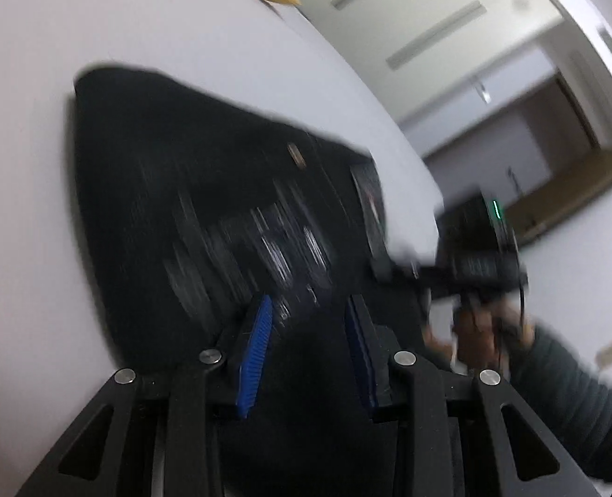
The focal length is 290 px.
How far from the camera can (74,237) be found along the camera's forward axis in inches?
4.04

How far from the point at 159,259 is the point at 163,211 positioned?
0.071 ft

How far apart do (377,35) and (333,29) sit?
404 millimetres

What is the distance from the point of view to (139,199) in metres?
0.11

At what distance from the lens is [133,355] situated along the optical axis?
0.09 meters

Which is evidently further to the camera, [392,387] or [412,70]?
[412,70]

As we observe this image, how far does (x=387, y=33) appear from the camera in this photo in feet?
6.31

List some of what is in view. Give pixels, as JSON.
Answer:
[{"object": "black pants", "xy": [205, 208]}]

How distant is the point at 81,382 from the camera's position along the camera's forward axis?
0.08 meters

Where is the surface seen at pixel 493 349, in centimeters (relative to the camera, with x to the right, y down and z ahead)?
(19.7, 10.9, 24.5)

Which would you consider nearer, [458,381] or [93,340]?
[458,381]

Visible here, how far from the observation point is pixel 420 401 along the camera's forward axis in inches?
2.13

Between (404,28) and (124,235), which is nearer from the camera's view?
(124,235)

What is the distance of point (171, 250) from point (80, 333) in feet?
0.18

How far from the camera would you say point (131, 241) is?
0.10 metres

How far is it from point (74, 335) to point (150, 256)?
0.165 ft

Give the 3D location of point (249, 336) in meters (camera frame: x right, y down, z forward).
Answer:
(-0.016, 0.026, 0.080)

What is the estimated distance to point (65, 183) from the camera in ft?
0.35
